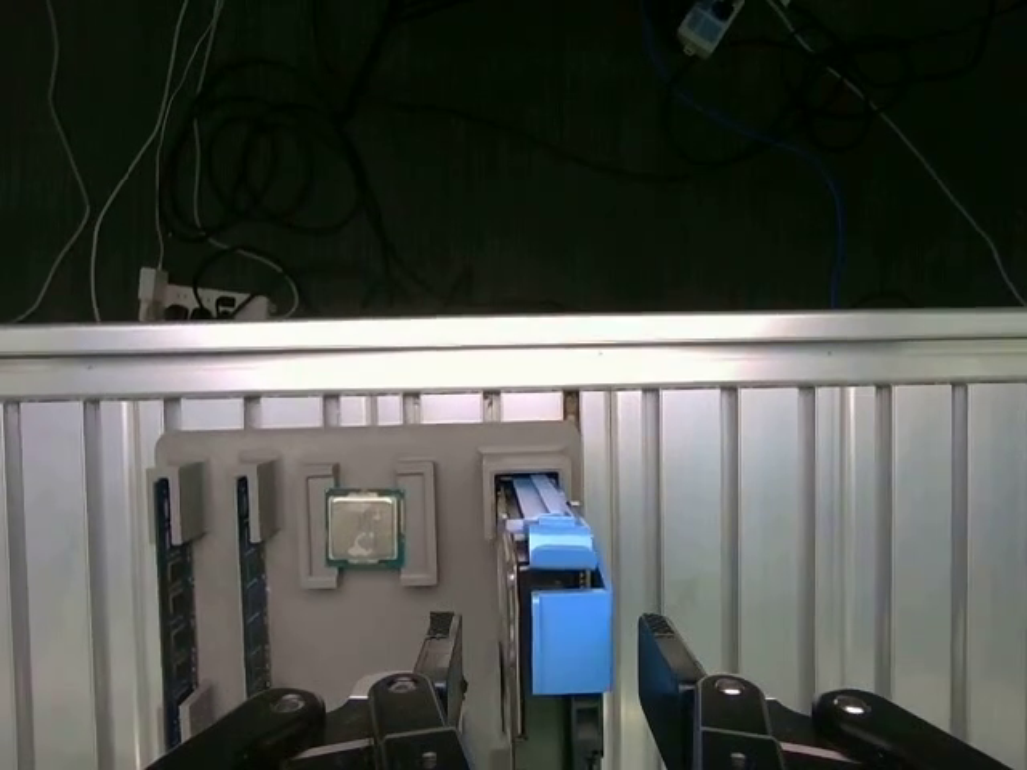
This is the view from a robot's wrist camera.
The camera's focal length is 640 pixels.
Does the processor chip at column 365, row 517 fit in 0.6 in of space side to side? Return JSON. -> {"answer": false}
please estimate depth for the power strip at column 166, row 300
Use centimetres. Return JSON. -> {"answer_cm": 111.6}
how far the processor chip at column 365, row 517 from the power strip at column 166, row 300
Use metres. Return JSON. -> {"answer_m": 1.010}
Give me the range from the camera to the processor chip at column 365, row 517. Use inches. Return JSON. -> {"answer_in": 11.7}
